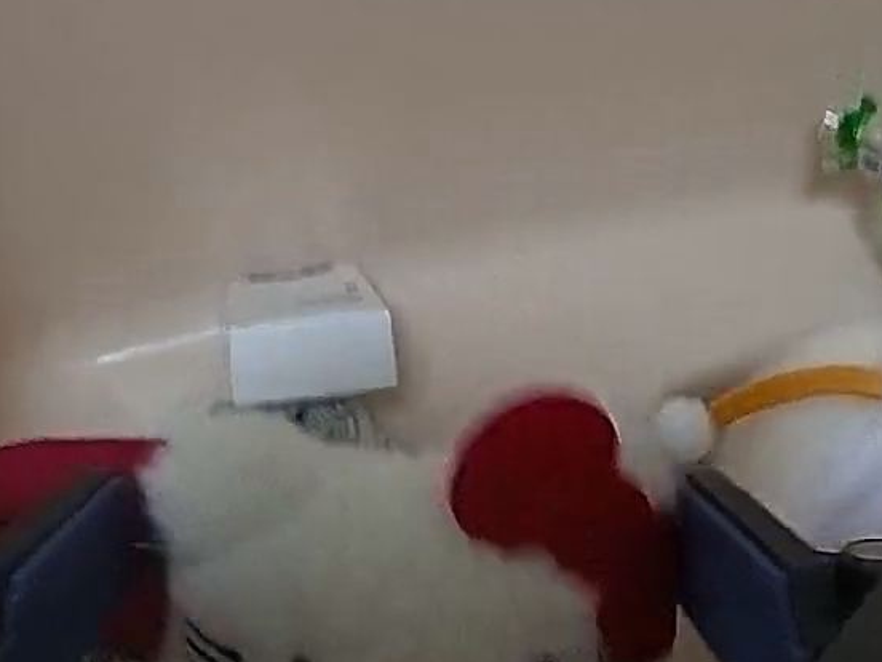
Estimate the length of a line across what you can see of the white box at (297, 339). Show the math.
True span: about 3.2 cm
Opposite edges: (222, 347), (394, 329)
Span in pixels = sqrt((394 - 222)^2 + (347 - 329)^2) = 173 px
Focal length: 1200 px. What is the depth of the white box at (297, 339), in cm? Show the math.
Depth = focal length * true span / span in pixels = 1200 * 3.2 / 173 = 22.2 cm
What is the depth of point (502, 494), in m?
0.128
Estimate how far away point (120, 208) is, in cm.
24.9
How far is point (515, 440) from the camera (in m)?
0.129
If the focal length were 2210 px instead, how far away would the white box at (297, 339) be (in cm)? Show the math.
Depth = focal length * true span / span in pixels = 2210 * 3.2 / 173 = 40.9 cm
